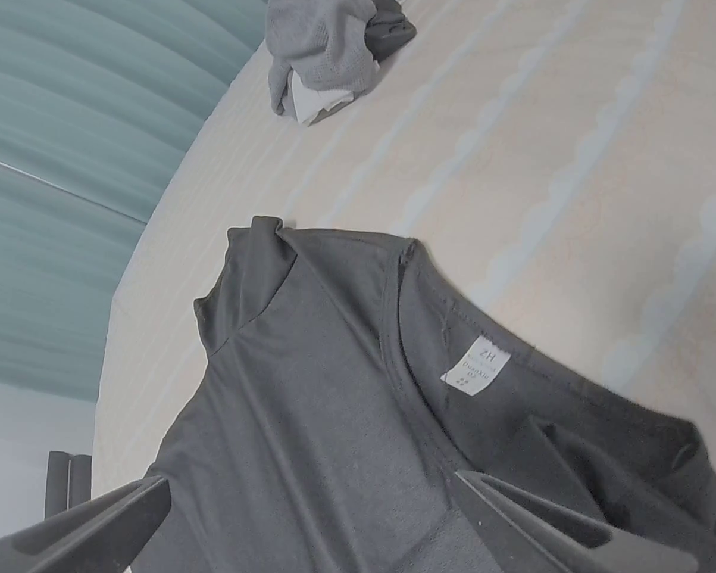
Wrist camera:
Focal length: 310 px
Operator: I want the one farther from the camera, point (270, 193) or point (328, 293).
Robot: point (270, 193)
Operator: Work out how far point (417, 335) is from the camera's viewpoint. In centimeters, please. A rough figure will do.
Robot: 18
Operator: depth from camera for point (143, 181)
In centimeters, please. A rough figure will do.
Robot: 123
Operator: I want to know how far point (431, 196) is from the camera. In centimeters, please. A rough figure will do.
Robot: 22
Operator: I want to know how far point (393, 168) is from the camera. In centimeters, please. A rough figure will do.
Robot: 25
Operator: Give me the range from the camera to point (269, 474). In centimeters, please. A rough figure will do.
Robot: 20
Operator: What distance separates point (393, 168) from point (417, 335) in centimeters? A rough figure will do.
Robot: 14
